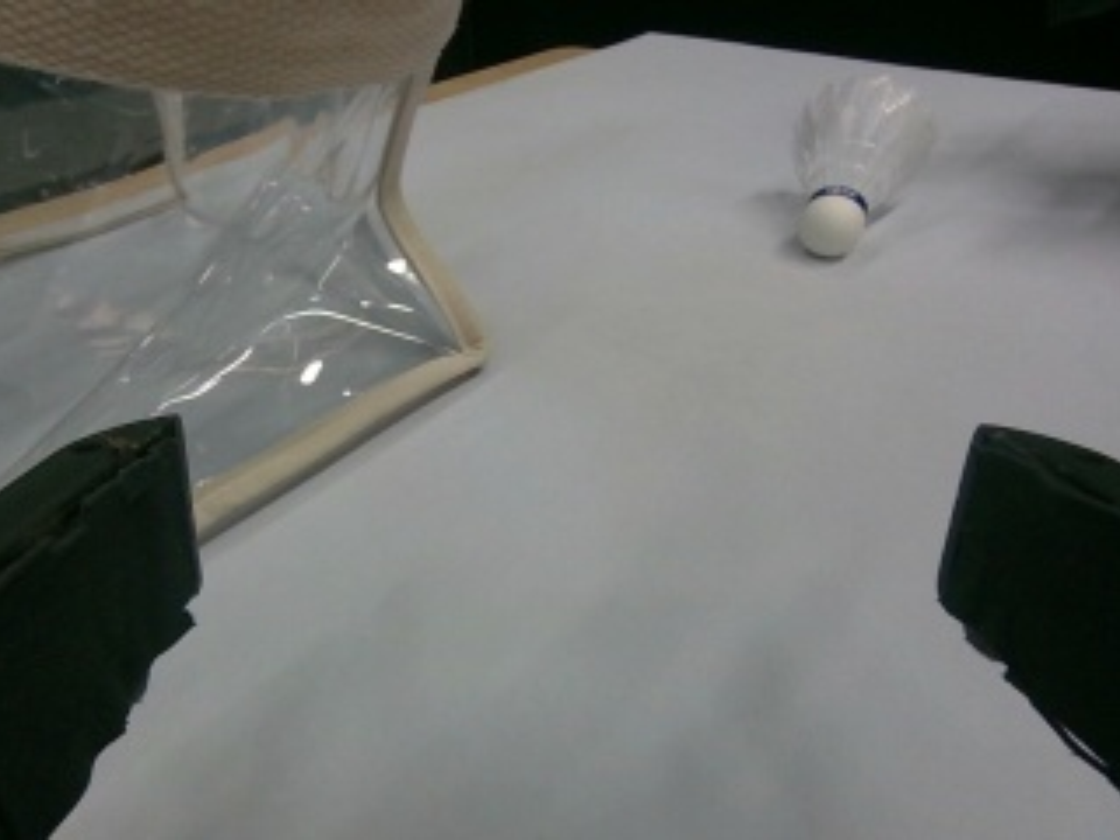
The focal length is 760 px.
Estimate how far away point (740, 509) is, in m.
0.210
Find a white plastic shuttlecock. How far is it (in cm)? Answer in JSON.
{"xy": [866, 131], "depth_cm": 32.9}
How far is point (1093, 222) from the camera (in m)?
0.346
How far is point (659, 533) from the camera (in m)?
0.204
